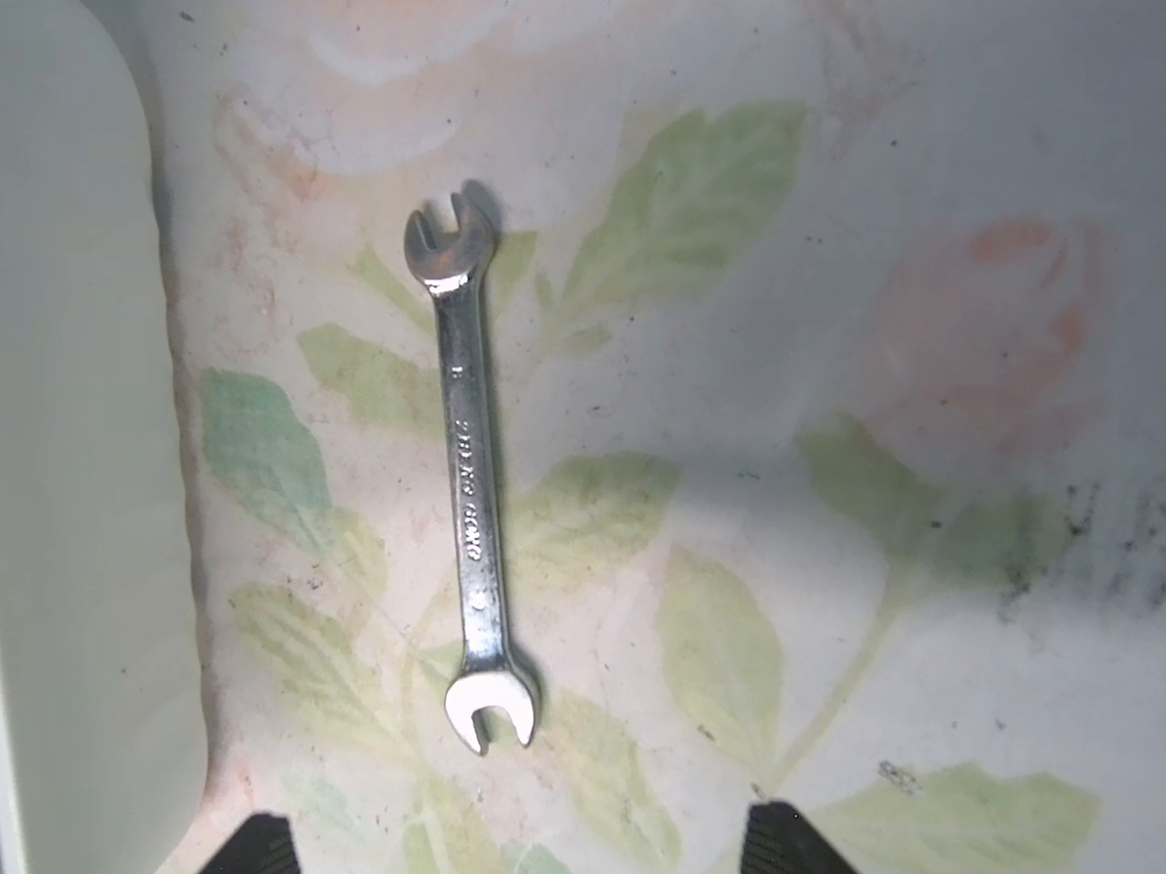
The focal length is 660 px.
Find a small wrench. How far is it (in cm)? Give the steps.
Pixel: (444, 257)
Endpoints: (449, 234), (490, 708)
Size in pixels = √((490 - 449)² + (708 - 234)²) = 476 px
True size ≈ 10.6 cm
Depth = focal length × true size / size in pixels = 660 × 10.6 / 476 = 14.7 cm
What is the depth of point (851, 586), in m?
0.139
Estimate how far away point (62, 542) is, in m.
0.129
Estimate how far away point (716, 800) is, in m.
0.153
